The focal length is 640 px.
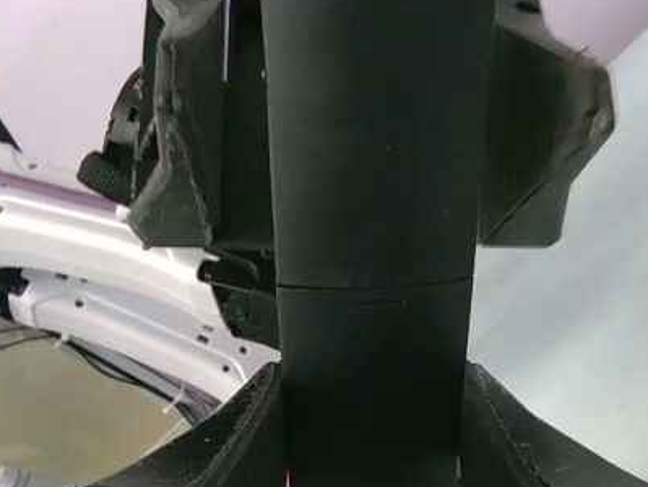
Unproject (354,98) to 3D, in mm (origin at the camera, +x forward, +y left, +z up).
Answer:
(107, -5, 24)

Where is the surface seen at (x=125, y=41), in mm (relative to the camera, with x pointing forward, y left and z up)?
(667, 194, 199)

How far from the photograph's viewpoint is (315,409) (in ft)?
0.419

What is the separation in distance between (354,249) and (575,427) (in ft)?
1.284

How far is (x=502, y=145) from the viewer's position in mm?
157

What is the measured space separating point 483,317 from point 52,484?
568 mm

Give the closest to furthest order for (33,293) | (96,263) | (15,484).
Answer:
(96,263)
(33,293)
(15,484)

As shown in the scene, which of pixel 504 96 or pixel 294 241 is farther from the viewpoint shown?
pixel 504 96

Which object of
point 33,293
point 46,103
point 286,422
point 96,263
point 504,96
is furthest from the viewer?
point 46,103

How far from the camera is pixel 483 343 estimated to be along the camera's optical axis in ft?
1.863

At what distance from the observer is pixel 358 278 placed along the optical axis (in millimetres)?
118

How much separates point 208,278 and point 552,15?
566mm

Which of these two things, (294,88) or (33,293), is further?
(33,293)

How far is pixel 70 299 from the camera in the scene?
0.446m

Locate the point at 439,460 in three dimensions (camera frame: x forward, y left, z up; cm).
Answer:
(13.4, -2.5, -4.7)

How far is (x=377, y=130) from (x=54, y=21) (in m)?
0.635

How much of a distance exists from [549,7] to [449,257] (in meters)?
0.686

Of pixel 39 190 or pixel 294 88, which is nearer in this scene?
pixel 294 88

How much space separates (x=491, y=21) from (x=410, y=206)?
1.31 inches

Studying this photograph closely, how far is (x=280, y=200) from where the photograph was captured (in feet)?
0.379

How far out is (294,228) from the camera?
0.378ft

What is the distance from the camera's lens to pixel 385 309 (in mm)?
120

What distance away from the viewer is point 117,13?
65.6 cm
